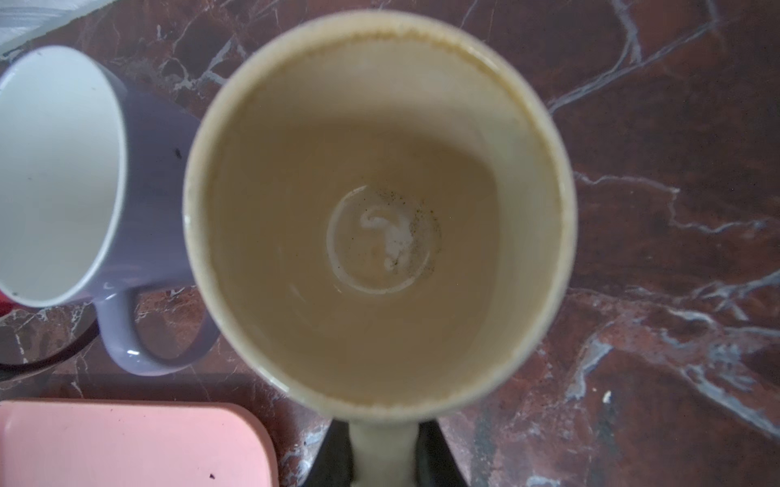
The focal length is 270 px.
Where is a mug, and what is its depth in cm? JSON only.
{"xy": [93, 127], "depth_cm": 12.4}
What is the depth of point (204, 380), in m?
0.183
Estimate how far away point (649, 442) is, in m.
0.122
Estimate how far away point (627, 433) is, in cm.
12.4
